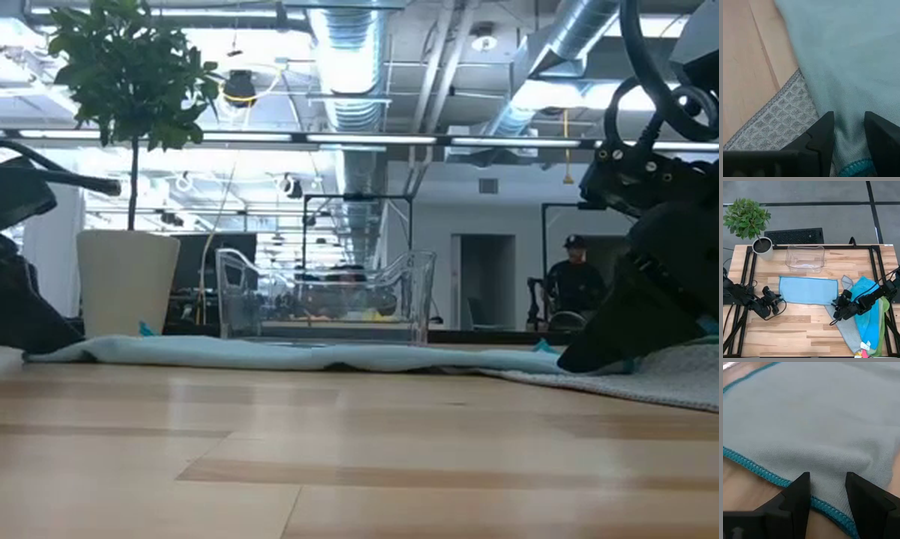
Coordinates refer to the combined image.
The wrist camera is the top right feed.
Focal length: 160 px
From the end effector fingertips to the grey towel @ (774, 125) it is 51 millimetres.
